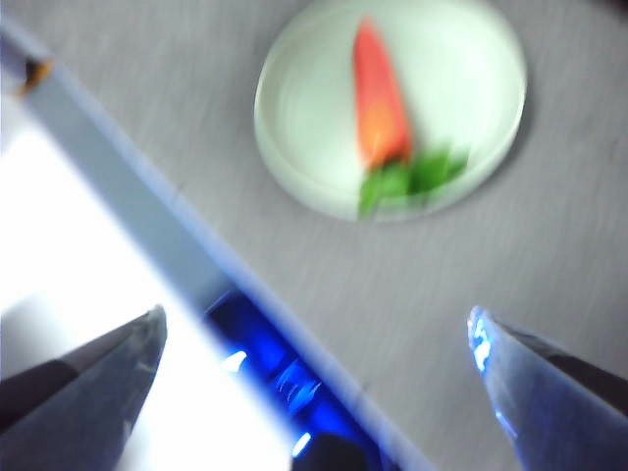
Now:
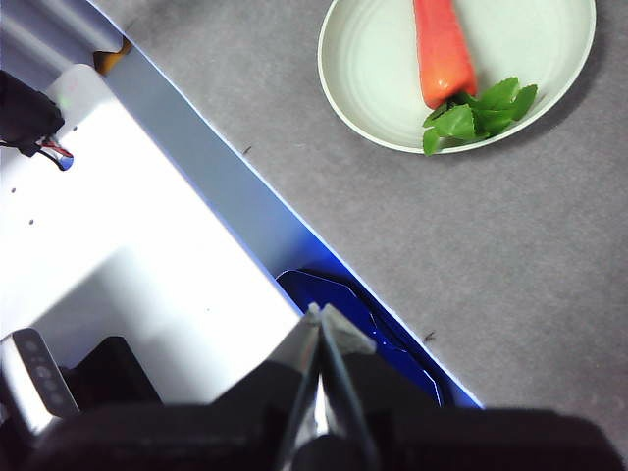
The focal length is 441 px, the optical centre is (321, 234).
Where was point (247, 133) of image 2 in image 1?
[179, 177]
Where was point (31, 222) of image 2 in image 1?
out of view
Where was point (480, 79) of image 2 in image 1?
[415, 141]
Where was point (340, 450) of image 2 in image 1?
on the gripper
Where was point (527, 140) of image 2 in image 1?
[460, 203]
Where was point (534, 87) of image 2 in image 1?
[467, 154]
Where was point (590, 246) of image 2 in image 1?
[517, 314]
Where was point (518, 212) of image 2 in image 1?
[450, 276]
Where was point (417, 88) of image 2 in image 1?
[356, 143]
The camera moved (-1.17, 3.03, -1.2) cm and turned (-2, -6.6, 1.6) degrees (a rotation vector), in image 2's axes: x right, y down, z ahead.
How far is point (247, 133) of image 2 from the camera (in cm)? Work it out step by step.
Same point in image 1: (179, 177)
Lens distortion: small
Corrected for the turn = (179, 177) rotated by (2, 6.6, -1.6) degrees = (231, 166)
Shift in y = 166 - 133 = 33 px
Pixels from centre = 166 - 234 = -68 px
Depth = (focal length * move down - pixels from centre * move ahead) / shift = (441 * 3.03 - (-68) * (-1.2)) / 33 = (1336.23 - 81.6) / 33 = 1254.63 / 33 = 38.0 cm
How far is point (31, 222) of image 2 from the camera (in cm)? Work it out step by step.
Same point in image 1: out of view, so can't triangulate
Depth by eye ≈ 45.1 cm
